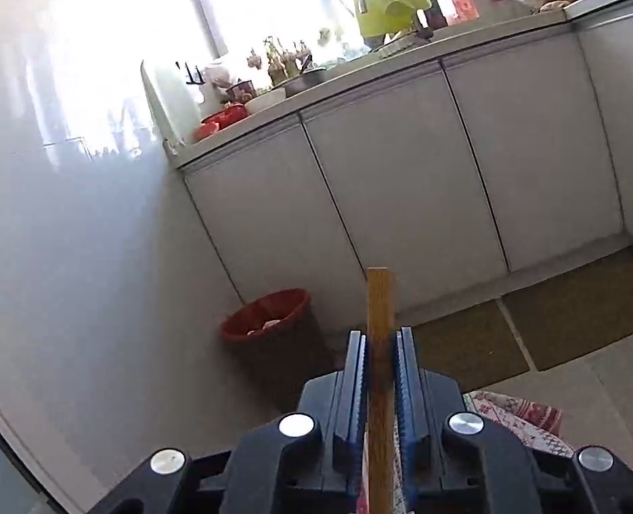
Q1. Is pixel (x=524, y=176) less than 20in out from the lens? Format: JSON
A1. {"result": false}

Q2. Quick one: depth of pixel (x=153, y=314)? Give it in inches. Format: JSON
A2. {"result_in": 35.2}

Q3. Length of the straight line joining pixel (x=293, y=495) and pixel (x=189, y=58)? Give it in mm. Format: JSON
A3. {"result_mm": 1684}

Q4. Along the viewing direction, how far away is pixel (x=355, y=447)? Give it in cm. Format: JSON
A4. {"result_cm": 8.0}

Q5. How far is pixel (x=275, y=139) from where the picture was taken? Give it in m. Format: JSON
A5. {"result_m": 1.123}

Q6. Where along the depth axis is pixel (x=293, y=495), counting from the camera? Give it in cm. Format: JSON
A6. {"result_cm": 7.0}

